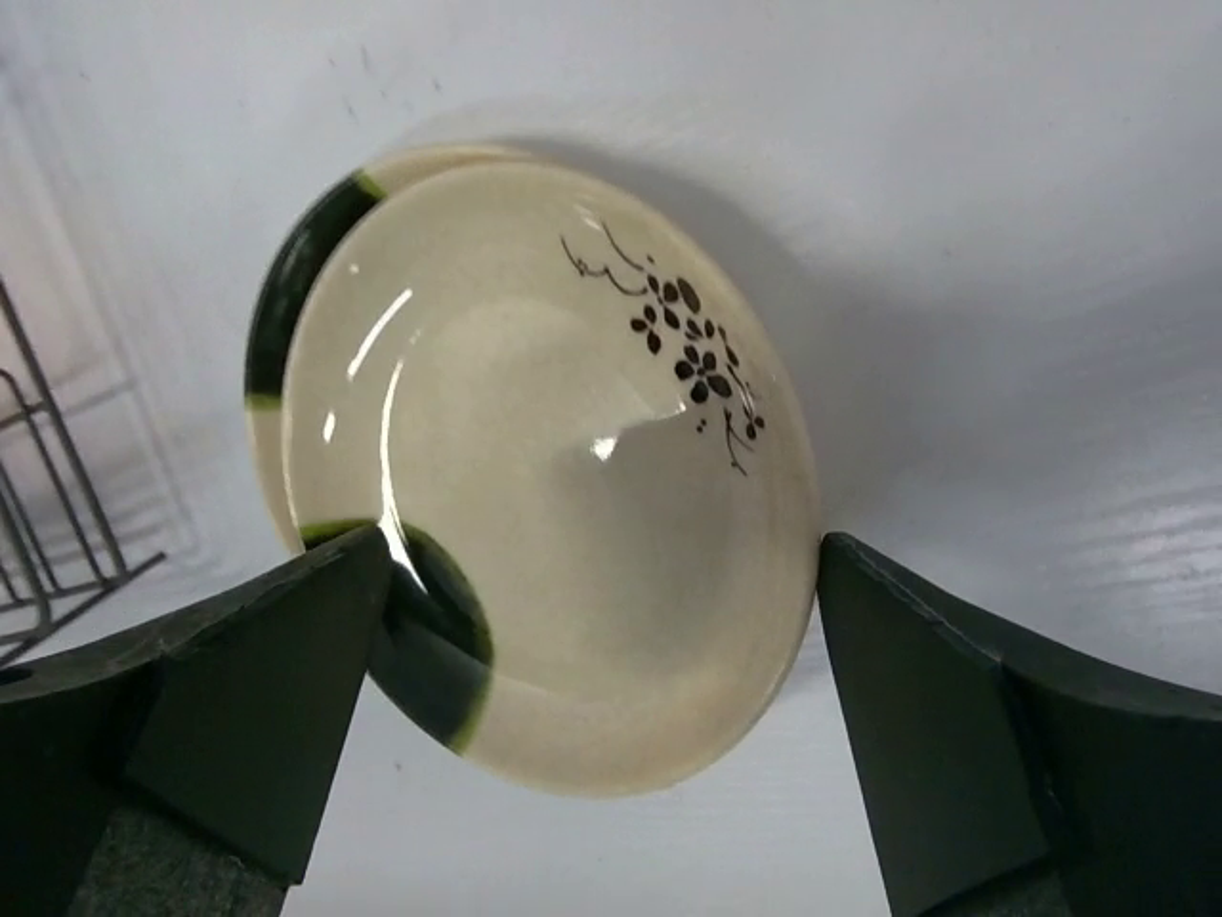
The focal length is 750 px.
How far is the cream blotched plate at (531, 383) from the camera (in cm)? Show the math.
Physical size ~ 14.8 cm
Edges: (407, 189), (703, 765)
Size in pixels = sqrt((703 - 407)**2 + (765 - 189)**2) = 648 px
Distance from the camera = focal length * physical size / size in pixels = 750 * 14.8 / 648 = 17.1 cm
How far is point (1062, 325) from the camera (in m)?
0.145
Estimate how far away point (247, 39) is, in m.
0.202
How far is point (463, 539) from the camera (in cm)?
20.2
